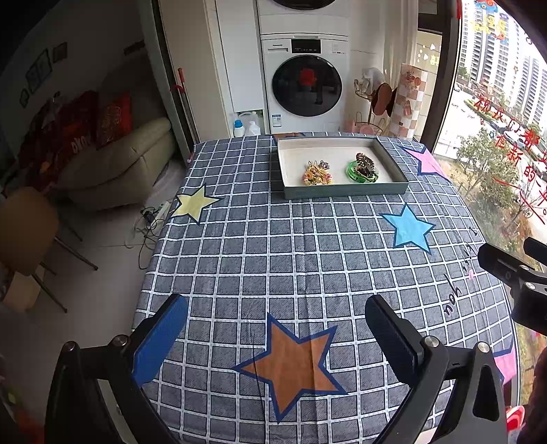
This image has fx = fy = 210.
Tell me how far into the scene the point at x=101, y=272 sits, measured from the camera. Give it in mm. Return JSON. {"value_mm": 1000}
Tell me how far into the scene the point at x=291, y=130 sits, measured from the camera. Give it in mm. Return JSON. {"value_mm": 1611}
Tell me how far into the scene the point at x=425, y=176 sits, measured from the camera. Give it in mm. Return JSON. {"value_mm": 478}
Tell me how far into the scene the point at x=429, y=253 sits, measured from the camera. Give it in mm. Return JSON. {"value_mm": 335}
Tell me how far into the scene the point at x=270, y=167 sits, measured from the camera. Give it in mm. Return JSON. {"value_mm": 528}
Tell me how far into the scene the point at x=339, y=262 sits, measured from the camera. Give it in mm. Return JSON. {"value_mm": 346}
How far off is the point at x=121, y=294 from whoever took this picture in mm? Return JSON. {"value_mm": 916}
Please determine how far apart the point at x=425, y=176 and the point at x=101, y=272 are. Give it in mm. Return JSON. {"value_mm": 1660}
